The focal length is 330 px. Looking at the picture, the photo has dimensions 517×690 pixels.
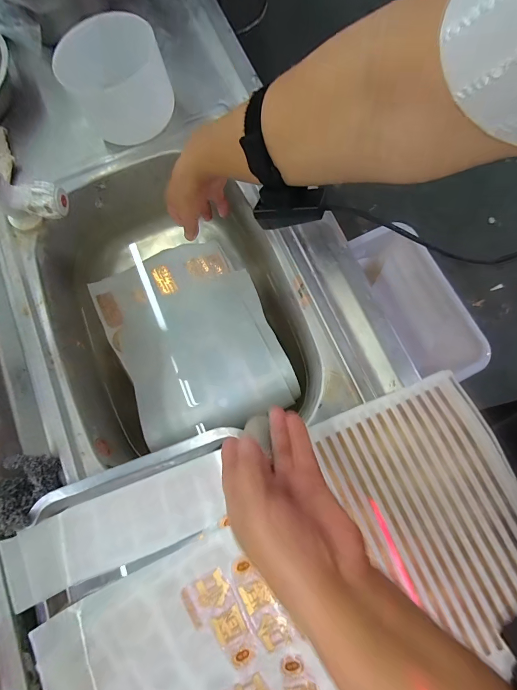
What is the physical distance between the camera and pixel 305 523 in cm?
20.1

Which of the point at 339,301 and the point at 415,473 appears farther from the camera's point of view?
the point at 339,301

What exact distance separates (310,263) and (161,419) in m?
0.290

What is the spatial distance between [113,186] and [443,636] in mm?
570

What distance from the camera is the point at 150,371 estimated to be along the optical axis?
0.494 m

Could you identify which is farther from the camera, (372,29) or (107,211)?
(107,211)

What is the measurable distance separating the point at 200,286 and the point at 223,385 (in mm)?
178

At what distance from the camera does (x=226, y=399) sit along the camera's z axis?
0.460 m

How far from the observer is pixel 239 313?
51.7cm

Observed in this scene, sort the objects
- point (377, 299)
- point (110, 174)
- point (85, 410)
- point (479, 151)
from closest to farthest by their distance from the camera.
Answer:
1. point (479, 151)
2. point (85, 410)
3. point (110, 174)
4. point (377, 299)

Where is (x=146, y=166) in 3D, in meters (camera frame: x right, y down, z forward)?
(-0.158, -0.251, 0.462)

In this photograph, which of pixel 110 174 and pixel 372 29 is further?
pixel 110 174

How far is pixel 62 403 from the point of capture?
0.385 metres

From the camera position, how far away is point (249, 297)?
0.527 m

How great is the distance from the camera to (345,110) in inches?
8.10

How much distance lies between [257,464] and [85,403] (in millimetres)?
286

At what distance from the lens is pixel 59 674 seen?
306mm

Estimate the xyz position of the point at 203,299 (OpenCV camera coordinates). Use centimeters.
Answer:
(-8.9, -7.5, 53.5)

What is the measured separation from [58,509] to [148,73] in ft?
1.650

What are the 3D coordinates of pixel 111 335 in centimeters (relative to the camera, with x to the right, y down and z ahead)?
(-23.6, -1.6, 52.7)

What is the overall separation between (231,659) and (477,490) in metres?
0.295

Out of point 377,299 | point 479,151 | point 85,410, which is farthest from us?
point 377,299

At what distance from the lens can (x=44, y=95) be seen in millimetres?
463
